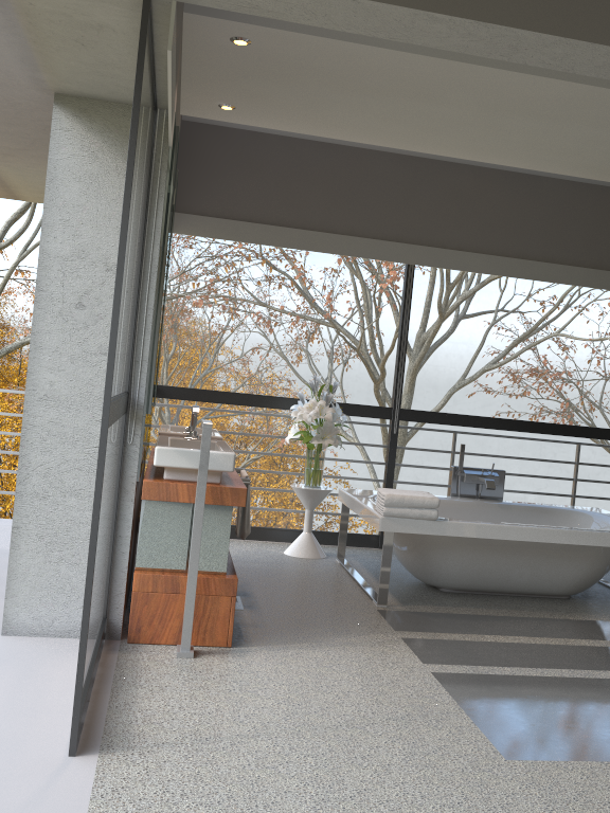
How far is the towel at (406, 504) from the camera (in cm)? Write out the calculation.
Edge pixels: (373, 501), (438, 507)
Actual size ≈ 37.2 cm
Apparent size = √((438 − 373)² + (507 − 501)²) = 65 px
Focal length ≈ 940 px
Distance = focal length × actual size ÷ apparent size = 940 × 37.2 ÷ 65 = 538.0 cm
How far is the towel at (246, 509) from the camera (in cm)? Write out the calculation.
Edge pixels: (243, 469), (243, 539)
Actual size ≈ 38.7 cm
Apparent size = 539 − 469 = 70 px
Distance = focal length × actual size ÷ apparent size = 940 × 38.7 ÷ 70 = 519.7 cm
